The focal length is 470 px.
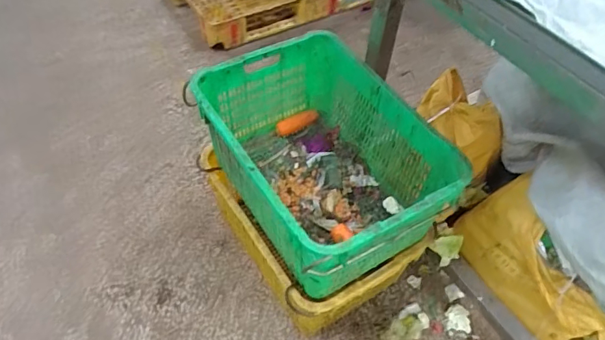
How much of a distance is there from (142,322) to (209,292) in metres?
0.197

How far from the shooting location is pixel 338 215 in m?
1.211

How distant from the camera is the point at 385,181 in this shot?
127.0cm

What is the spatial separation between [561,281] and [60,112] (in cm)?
175.7

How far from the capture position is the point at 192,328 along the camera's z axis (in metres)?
1.312

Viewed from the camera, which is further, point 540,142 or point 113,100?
point 113,100

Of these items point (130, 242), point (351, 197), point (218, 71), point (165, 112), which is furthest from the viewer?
point (165, 112)

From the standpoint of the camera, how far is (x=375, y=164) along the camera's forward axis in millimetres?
1312

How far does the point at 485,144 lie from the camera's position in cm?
140.9

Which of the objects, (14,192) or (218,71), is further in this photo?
(14,192)

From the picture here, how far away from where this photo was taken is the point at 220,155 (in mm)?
1189

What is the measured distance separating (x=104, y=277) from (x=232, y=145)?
676 millimetres

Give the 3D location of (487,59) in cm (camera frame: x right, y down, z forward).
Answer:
(86.0, -51.3, 215.8)

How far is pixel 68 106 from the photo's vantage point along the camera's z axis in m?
1.806

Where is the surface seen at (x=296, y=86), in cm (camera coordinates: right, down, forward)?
(-1.9, -24.3, 136.1)

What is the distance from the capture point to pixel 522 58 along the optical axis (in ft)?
2.939

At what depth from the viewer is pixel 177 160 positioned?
65.29 inches

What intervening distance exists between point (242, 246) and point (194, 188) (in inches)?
11.24

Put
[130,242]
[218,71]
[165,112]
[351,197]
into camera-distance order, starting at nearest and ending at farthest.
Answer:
[218,71] < [351,197] < [130,242] < [165,112]

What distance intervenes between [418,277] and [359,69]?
66.8cm

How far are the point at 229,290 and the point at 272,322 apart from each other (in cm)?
16.1

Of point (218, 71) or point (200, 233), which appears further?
point (200, 233)

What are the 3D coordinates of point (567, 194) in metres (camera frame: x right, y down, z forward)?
(0.649, 0.059, 1.135)
